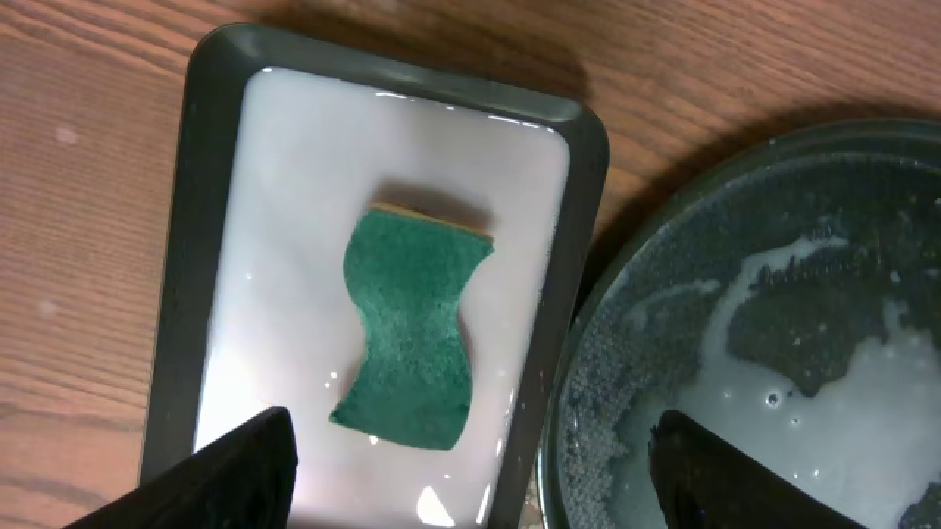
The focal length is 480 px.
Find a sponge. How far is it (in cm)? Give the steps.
Position in the image: (413, 257)
Edge pixels: (391, 442), (423, 216)
Size in pixels = sqrt((423 - 391)^2 + (442 - 216)^2) = 228 px
Physical size ≈ 11.6 cm
Distance from the camera = focal length * physical size / size in pixels = 480 * 11.6 / 228 = 24.4 cm
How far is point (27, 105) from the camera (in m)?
0.23
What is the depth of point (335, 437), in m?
0.27
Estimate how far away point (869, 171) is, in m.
0.26
